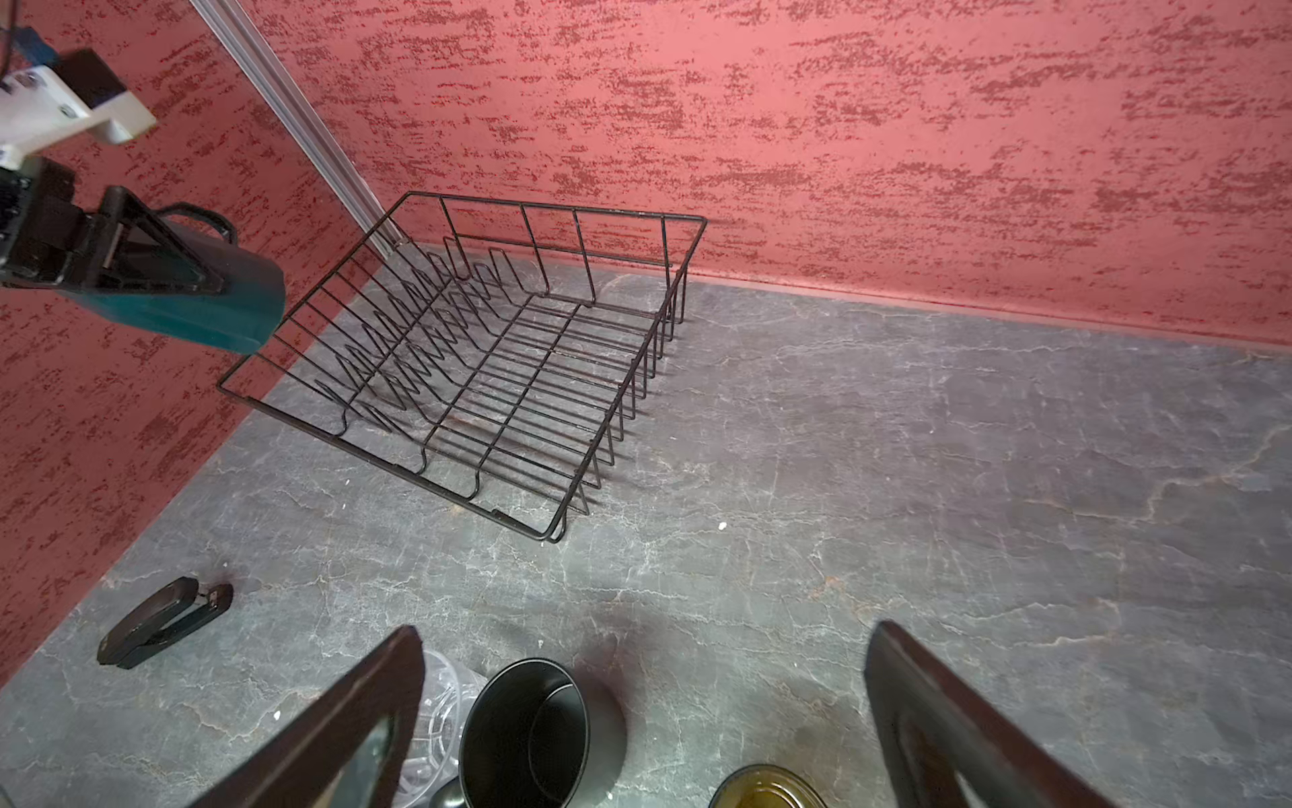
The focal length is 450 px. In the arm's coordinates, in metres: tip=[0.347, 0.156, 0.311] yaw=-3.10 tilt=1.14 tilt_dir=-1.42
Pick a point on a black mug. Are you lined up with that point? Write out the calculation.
Black mug: pixel (545, 736)
Where the gripper would land, going straight down: (734, 743)
Gap right in the image ≈ -0.140 m
Gap up in the image ≈ 0.004 m
Image right, in the arm's axes = (cos(yaw), sin(yaw)) = (cos(-3.10), sin(-3.10)) = (-0.999, -0.042)
Image up, in the arm's axes = (-sin(yaw), cos(yaw)) = (0.042, -0.999)
Move = gap right × image right + gap up × image up = -0.140 × (-0.999, -0.042) + 0.004 × (0.042, -0.999) = (0.140, 0.002) m
Target = tip + move = (0.347, 0.156) + (0.140, 0.002) = (0.487, 0.158) m
Length of the move = √(0.140² + 0.002²) = 0.140 m
Lined up (within 0.02 m)? 0.140 ≥ 0.02, so no
